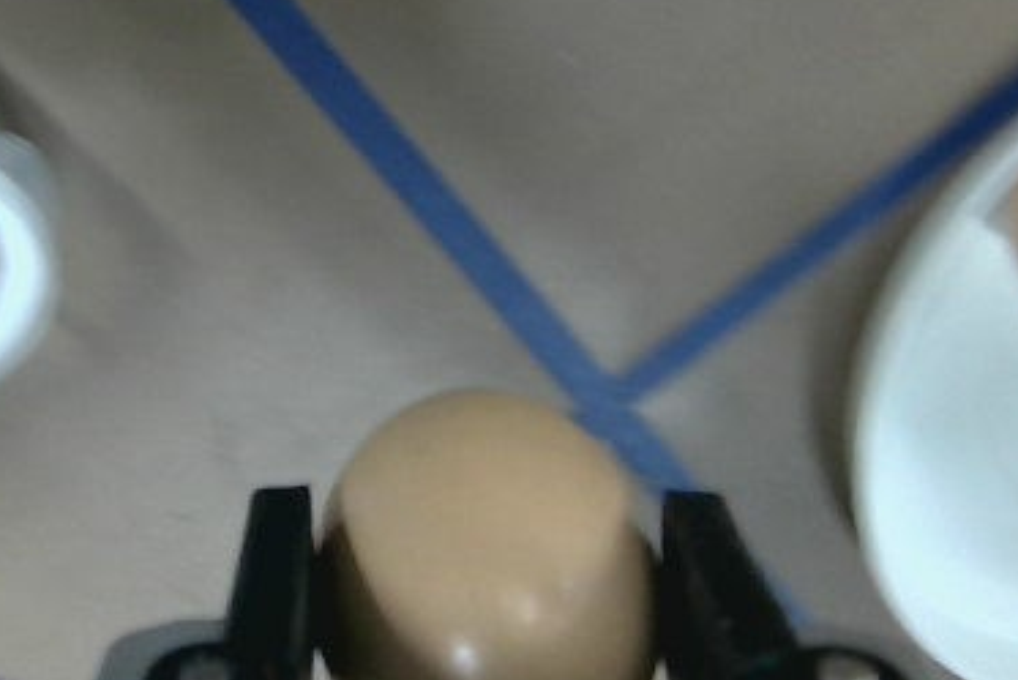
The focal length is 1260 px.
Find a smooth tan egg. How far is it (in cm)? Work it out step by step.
Location: (492, 648)
Opposite edges: (329, 603), (651, 593)
Size in the image = √((651 - 329)² + (603 - 593)²) = 322 px
Real size ≈ 3.5 cm
Distance from the camera = focal length · real size / size in the image = 1260 · 3.5 / 322 = 13.7 cm
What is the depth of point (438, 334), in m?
0.28
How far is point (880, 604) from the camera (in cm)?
32.1
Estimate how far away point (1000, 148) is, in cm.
26.7
